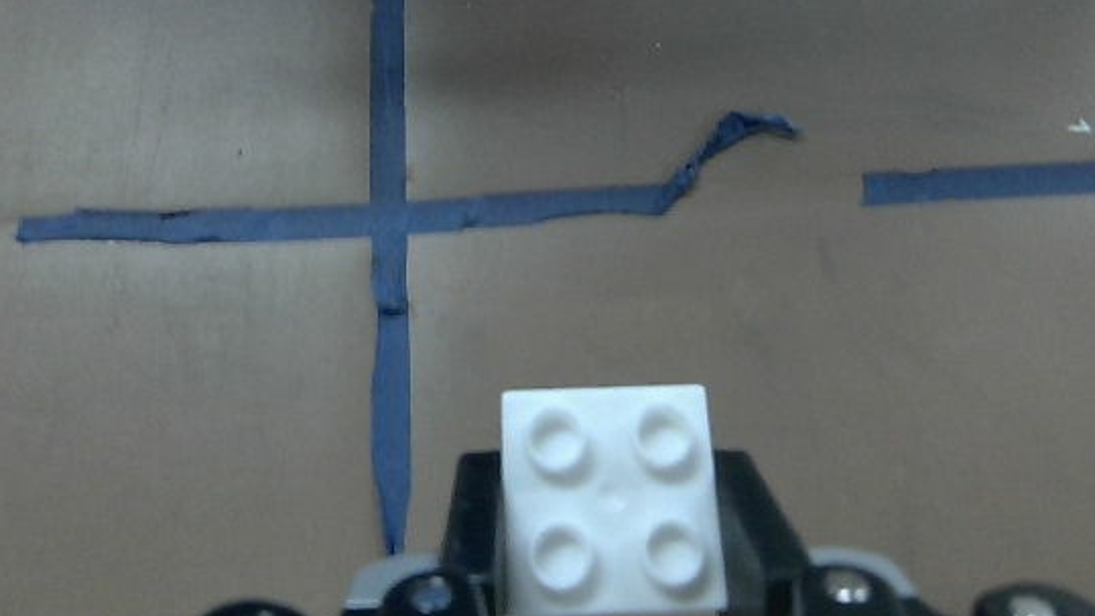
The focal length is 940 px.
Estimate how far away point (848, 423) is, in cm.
24.3
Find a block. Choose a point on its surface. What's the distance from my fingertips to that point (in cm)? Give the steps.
Where the fingertips would meet: at (605, 511), depth ≈ 16.0 cm
Block: at (606, 466), depth ≈ 14.4 cm
Ahead = object depth - fingertip depth = 14.4 - 16.0 = -1.6 cm
Right of the fingertips ≈ -0.1 cm
Down from the fingertips ≈ -1.3 cm
Straight-line distance = √(ahead² + right² + down²) = √((-1.6)² + (-0.1)² + (-1.3)²) = 2.1 cm
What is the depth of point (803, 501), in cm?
23.5
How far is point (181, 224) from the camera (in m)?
0.262
